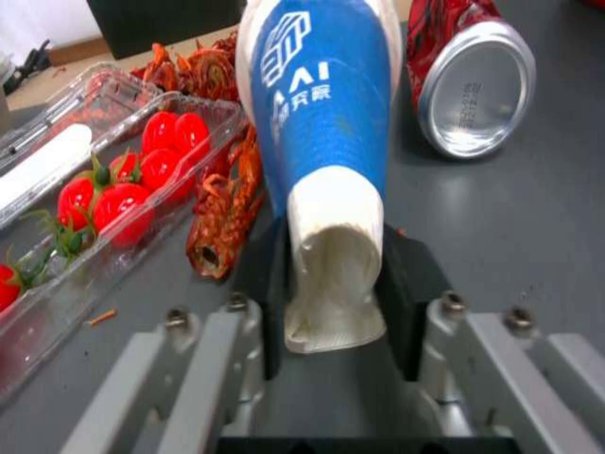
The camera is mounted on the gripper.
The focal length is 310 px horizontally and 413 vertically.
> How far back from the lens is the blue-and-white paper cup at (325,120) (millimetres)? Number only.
100
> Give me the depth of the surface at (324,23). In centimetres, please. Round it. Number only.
11
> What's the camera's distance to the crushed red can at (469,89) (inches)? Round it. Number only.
6
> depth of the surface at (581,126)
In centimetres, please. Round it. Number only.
18
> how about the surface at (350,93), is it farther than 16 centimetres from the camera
No
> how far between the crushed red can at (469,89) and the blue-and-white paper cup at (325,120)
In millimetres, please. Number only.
105
